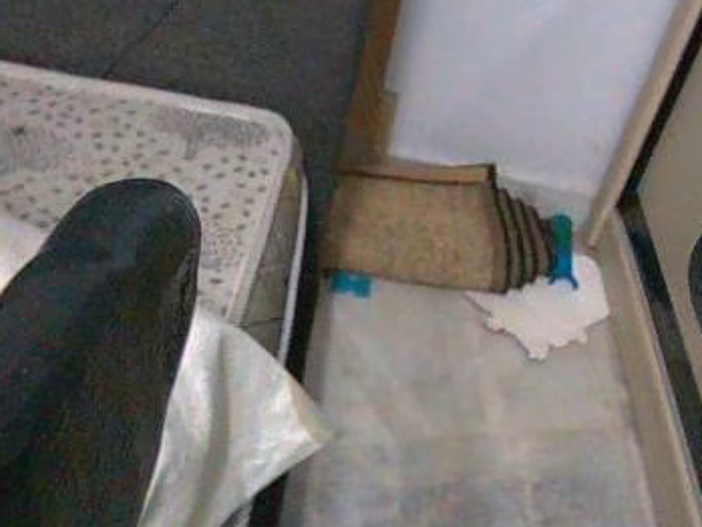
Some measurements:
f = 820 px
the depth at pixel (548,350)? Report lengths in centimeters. Approximately 119.0 cm
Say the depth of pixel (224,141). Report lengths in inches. Approximately 30.7 in
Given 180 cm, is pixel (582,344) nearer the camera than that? Yes
